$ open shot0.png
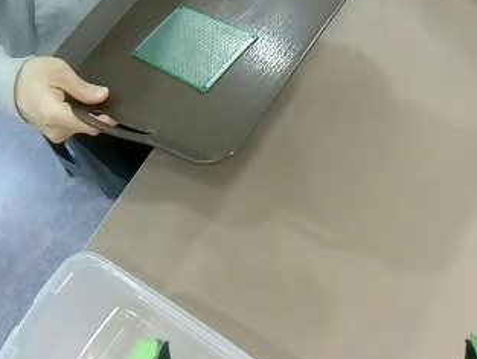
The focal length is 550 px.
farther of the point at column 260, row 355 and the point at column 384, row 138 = The point at column 384, row 138.
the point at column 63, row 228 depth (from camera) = 179.9 centimeters.
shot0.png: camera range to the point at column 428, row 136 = 63.6 centimeters.
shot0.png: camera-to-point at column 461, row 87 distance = 65.8 centimeters.
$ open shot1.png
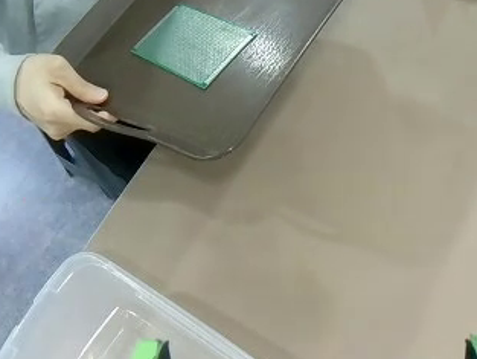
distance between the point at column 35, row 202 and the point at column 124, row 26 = 140.6 centimeters.
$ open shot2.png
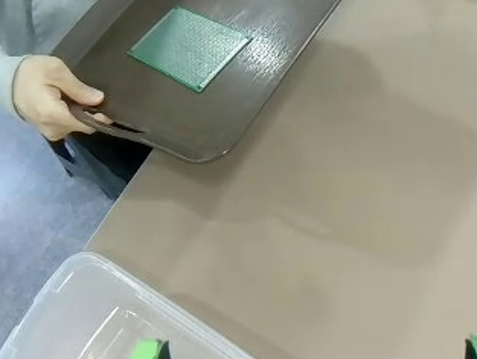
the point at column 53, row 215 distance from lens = 183.6 centimeters.
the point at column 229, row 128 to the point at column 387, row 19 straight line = 36.8 centimeters.
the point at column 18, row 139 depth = 206.9 centimeters.
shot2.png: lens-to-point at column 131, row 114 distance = 55.8 centimeters.
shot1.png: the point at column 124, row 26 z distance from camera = 63.9 centimeters.
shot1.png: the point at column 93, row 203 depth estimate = 181.5 centimeters.
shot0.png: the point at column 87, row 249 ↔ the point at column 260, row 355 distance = 26.7 centimeters.
